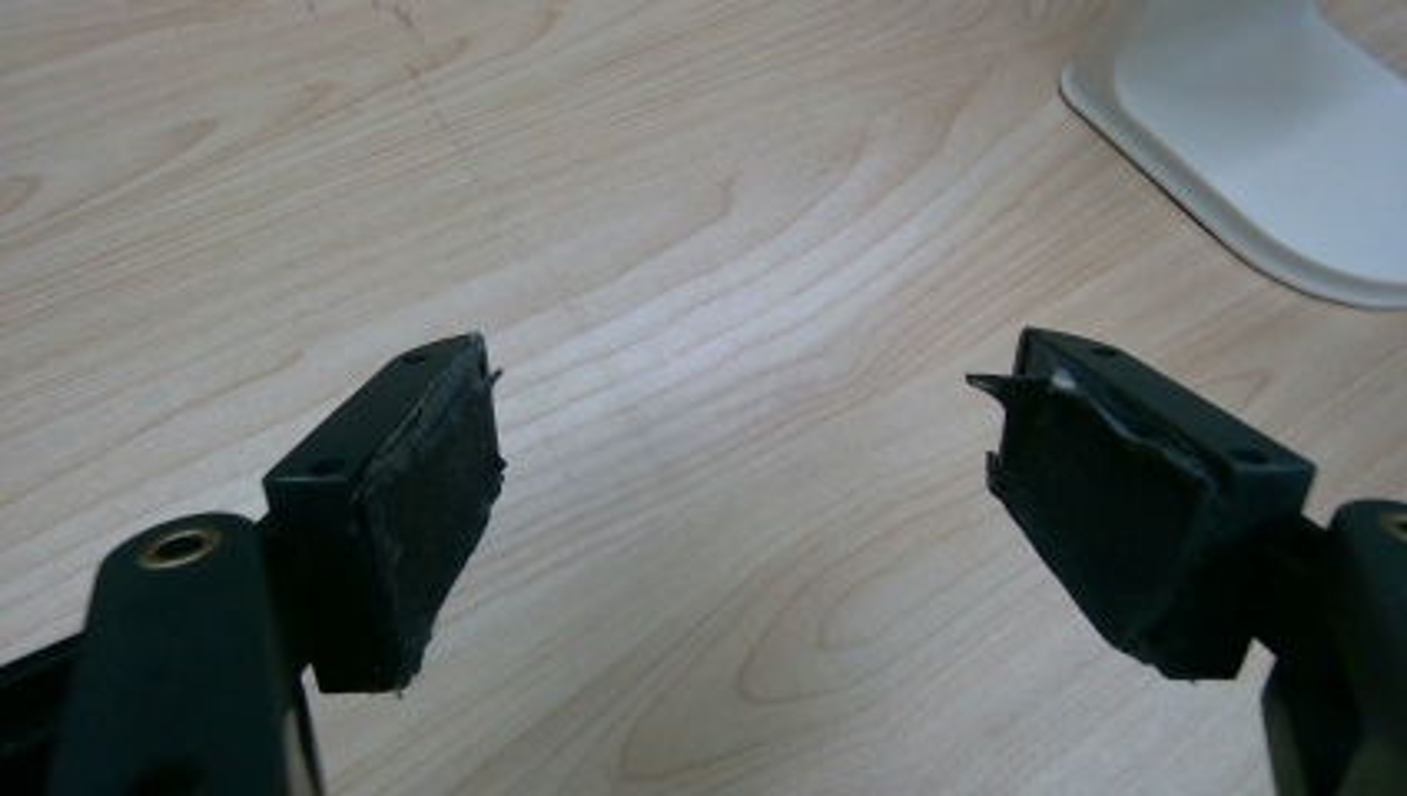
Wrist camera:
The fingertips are 8 cm off the table.
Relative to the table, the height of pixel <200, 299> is 0 cm.
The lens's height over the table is 17 cm.
